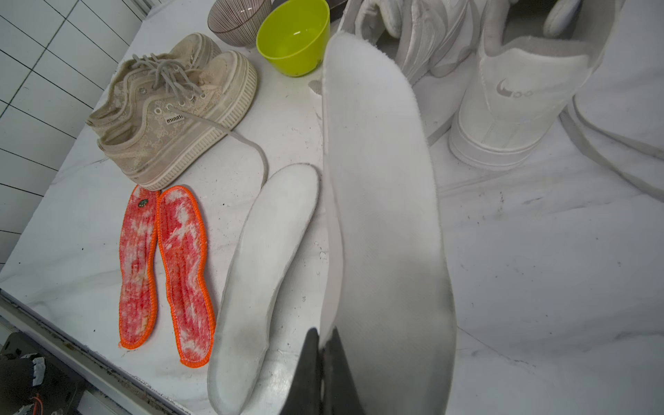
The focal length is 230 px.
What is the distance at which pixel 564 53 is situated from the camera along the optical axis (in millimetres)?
131

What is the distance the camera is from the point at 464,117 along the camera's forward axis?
0.215 m

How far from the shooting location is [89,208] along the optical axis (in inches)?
17.46

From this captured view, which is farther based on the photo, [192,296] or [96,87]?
[96,87]

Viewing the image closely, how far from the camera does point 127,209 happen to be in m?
0.391

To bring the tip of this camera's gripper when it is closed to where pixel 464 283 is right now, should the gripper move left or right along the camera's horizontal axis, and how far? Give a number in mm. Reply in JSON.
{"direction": "right", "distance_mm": 130}

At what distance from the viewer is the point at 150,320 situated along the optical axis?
30.2cm

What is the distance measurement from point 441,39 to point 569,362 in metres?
0.302

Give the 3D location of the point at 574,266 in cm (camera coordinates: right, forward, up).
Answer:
(21.0, 19.3, -4.5)

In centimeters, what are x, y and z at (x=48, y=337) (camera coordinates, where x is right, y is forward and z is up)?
(-41.5, 35.0, -18.3)

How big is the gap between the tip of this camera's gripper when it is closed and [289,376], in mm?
178

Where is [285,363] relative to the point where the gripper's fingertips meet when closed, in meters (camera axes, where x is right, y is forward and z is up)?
(-0.039, 0.143, -0.099)

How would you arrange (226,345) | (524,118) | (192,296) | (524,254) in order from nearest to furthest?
(524,118)
(524,254)
(226,345)
(192,296)

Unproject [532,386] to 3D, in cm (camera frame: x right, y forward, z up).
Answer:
(16.1, 17.8, -12.8)

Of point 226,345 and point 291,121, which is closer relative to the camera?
point 226,345

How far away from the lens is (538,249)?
8.06 inches

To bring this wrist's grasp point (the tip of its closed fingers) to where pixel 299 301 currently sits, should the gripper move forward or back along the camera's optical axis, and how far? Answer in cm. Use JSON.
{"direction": "forward", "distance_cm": 16.0}

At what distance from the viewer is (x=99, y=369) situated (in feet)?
1.016

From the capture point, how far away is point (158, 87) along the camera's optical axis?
1.125 feet

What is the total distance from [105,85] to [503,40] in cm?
84.7

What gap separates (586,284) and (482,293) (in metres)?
0.075

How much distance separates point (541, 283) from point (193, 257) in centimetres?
37.8

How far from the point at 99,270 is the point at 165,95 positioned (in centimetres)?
28.3

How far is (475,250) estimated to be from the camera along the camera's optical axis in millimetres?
220

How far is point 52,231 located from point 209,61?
0.445m

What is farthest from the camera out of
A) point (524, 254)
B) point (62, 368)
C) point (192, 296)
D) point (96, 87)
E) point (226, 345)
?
point (96, 87)

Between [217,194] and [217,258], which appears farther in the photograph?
[217,194]
